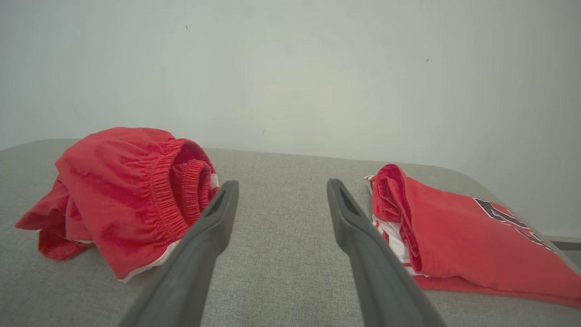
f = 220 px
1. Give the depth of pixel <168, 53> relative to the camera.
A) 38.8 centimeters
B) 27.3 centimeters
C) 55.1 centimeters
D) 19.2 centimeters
C
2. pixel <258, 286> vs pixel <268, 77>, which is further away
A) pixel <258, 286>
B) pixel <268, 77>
B
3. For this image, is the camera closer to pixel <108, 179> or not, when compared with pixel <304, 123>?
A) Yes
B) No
A
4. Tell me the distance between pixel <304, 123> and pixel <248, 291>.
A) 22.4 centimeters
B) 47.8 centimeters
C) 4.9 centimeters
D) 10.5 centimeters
B
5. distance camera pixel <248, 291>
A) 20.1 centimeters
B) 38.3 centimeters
A
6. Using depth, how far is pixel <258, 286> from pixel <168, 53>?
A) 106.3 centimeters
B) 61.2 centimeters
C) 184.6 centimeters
B
